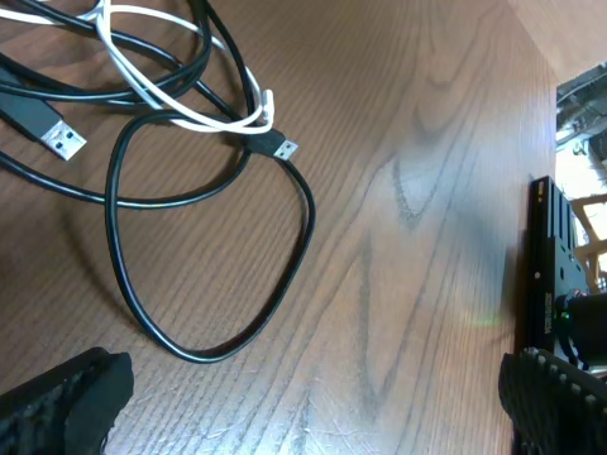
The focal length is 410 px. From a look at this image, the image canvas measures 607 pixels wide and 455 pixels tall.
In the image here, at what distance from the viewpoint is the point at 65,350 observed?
0.517 feet

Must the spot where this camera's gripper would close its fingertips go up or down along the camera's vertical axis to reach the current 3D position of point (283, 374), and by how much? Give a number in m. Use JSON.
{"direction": "down", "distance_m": 0.042}

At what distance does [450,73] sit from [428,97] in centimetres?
7.6

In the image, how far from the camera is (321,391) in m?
0.222

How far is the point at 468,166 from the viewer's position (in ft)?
1.332

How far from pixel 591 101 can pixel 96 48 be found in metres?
3.300

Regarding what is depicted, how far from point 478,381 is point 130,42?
325 millimetres

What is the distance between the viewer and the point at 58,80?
0.608ft

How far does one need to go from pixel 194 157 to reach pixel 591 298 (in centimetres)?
35.8

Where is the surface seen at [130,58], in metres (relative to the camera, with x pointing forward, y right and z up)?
(0.211, -0.087, 0.086)

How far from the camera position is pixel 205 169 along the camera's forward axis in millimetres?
219

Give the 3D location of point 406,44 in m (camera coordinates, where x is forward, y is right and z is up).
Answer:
(0.400, 0.102, 0.180)

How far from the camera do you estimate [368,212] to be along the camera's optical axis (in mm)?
290

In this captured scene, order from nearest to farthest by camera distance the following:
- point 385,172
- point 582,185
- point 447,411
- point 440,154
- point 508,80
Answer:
1. point 447,411
2. point 385,172
3. point 440,154
4. point 508,80
5. point 582,185

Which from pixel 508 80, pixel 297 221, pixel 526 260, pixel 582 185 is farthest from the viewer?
pixel 582 185

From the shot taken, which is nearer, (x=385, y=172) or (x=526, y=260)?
(x=385, y=172)

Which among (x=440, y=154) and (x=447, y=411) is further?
(x=440, y=154)

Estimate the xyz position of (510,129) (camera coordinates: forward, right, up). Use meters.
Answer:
(0.508, 0.262, 0.124)

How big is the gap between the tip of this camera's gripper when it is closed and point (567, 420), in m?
0.050

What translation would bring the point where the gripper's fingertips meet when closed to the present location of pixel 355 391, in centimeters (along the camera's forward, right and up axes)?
(14.0, 2.8, -6.1)

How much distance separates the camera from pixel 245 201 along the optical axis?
22.8cm

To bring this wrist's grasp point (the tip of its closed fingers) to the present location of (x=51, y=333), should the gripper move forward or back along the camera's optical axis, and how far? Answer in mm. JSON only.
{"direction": "forward", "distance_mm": 61}

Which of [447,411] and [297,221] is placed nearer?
[297,221]

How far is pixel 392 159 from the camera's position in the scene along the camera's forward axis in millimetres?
327

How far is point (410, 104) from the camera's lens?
0.371m

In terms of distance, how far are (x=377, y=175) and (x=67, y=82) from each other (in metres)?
0.204

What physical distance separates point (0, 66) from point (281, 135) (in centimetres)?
13.1
